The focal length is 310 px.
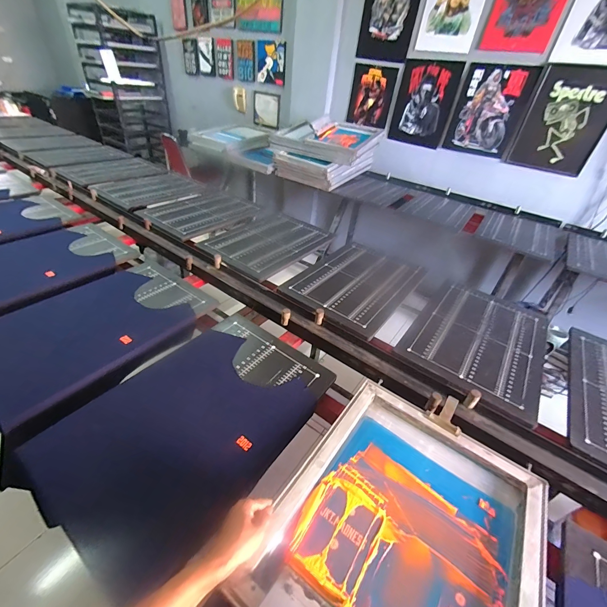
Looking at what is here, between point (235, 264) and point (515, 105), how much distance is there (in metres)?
1.84

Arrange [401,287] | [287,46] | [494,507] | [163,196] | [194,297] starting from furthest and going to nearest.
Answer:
[287,46] → [163,196] → [401,287] → [194,297] → [494,507]

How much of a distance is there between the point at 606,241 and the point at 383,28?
72.90 inches

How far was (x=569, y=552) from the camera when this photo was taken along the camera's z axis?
56.5cm

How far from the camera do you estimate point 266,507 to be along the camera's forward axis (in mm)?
532

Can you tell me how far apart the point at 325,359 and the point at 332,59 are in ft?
6.95

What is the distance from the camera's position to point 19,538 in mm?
1081

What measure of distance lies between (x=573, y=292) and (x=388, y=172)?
1382 mm

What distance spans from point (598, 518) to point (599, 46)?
207.3 centimetres

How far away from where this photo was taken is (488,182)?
201.7cm

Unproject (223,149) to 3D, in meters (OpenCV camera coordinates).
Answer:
(-0.642, -1.233, 2.442)

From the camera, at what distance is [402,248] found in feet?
8.13

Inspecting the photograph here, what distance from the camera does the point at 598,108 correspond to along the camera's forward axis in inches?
62.17

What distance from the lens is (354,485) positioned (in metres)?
0.60

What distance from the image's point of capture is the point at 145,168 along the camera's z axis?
79.99 inches

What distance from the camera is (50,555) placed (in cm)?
108.7

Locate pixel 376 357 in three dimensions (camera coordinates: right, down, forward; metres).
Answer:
(0.215, 0.158, 0.899)

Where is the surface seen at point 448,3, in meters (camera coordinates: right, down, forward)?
(0.800, -1.661, 1.694)

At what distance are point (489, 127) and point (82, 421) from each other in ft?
7.88

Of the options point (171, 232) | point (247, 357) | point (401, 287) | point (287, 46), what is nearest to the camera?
point (247, 357)

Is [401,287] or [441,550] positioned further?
[401,287]

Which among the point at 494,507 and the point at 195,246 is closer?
the point at 494,507

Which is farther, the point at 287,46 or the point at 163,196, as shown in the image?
the point at 287,46
